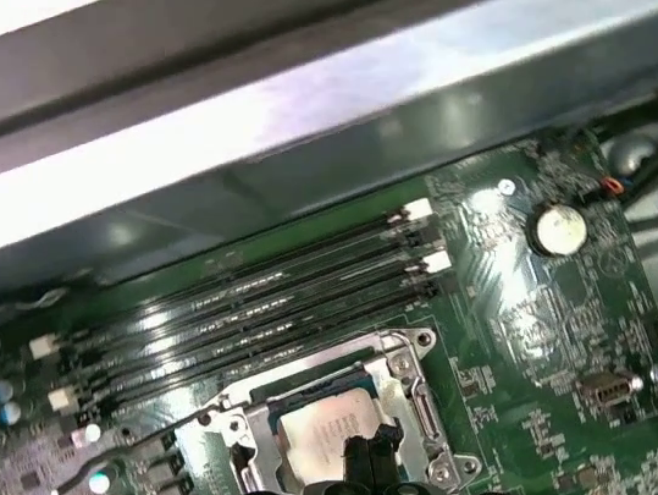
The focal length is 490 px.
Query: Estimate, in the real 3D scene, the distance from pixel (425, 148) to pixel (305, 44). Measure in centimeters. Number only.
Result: 11.4
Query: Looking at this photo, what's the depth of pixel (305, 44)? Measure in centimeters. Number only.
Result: 4.7
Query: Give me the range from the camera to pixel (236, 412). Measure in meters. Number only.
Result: 0.192
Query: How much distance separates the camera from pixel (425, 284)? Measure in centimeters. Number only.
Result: 19.2
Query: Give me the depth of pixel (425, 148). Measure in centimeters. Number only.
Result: 15.6
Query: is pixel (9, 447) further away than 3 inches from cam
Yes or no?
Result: Yes.
